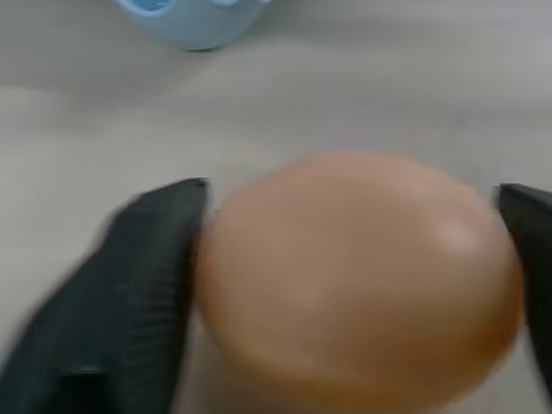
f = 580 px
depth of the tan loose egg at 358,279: 8 centimeters
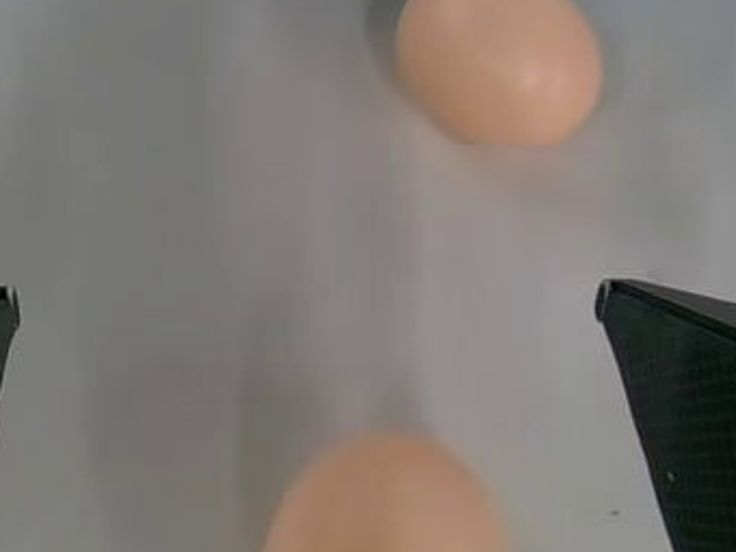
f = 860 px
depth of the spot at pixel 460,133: 21 centimeters
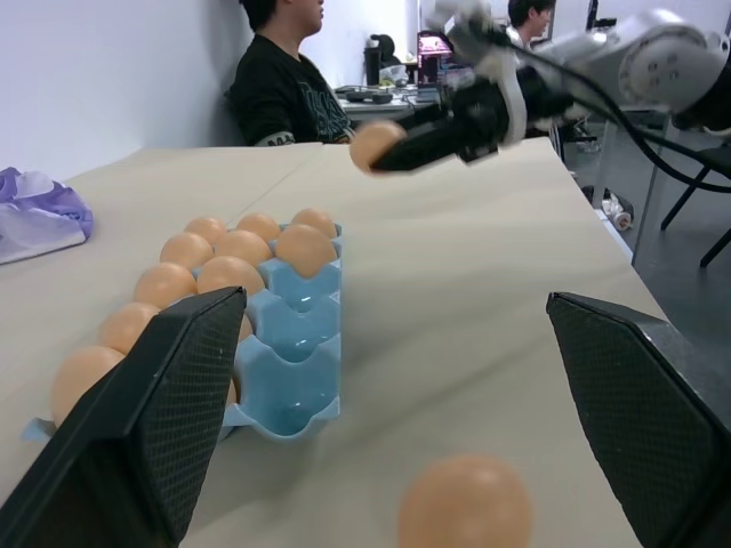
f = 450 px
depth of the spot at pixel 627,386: 7 centimeters
